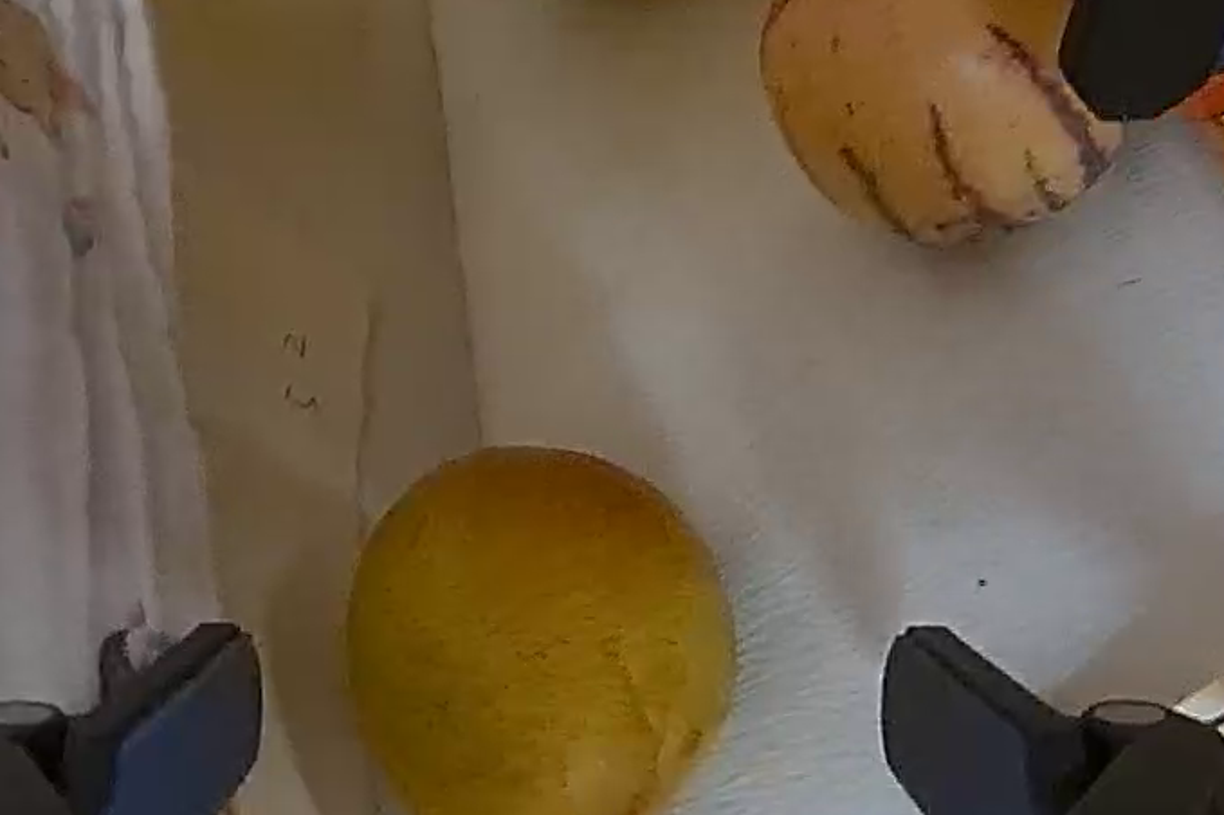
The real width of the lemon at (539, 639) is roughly 2 inches.
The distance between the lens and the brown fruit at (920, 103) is 6 inches.
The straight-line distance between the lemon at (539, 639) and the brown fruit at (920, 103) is 3 inches.
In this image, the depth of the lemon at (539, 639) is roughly 7 inches.
